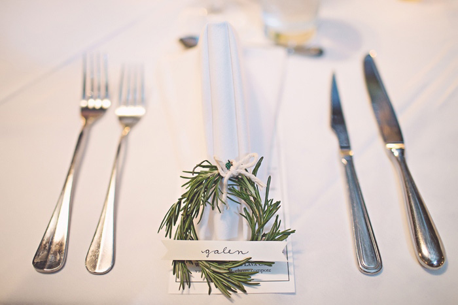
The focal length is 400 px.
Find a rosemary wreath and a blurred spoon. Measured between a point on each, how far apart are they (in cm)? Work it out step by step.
Rosemary wreath: at (211, 196), depth ≈ 30.3 cm
Blurred spoon: at (290, 49), depth ≈ 45.2 cm
Difference across the image ≈ 17.0 cm
Depth difference = 45.2 - 30.3 = 14.9 cm
Distance = √(difference across the image² + depth difference²) = √(17.0² + 14.9²) = 22.6 cm
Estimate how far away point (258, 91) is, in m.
0.403
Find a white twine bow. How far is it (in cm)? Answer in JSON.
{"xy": [237, 171], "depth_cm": 28.6}
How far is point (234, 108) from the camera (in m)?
0.322
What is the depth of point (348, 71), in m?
0.434
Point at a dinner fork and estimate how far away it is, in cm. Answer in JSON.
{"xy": [61, 211], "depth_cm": 32.7}
